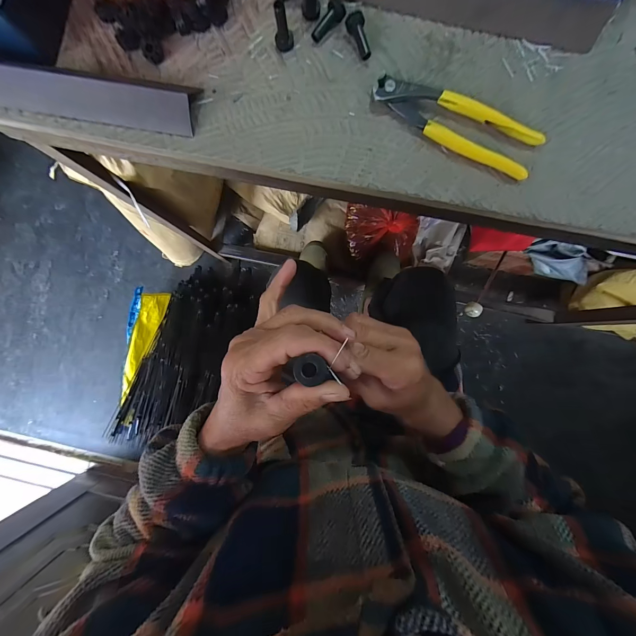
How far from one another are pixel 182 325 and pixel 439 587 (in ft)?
3.439

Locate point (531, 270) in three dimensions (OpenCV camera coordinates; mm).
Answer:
(667, -148, 933)

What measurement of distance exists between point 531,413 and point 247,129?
126.4 cm

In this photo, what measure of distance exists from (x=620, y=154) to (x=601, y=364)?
44.54 inches

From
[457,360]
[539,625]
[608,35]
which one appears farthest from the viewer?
[457,360]

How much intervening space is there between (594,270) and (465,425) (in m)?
0.940

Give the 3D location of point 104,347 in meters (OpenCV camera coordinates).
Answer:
(-0.826, 0.114, 1.158)

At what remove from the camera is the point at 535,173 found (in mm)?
290

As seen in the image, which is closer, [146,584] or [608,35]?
[146,584]

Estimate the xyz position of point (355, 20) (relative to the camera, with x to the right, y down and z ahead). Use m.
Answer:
(0.036, -0.287, 0.289)

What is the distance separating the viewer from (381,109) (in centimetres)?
29.4

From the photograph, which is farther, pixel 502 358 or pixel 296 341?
pixel 502 358

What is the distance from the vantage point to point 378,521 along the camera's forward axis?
210mm

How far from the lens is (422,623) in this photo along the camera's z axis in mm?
143

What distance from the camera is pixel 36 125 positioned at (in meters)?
0.309

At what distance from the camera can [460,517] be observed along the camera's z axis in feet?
0.802

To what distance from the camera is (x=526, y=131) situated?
28.4 cm

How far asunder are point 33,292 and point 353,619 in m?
1.545

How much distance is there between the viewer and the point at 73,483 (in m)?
1.036

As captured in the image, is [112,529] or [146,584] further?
[112,529]

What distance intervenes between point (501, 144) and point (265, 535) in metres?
0.405

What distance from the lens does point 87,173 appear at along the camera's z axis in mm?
452

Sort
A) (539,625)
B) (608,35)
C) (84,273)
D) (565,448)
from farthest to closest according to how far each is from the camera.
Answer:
(84,273)
(565,448)
(608,35)
(539,625)
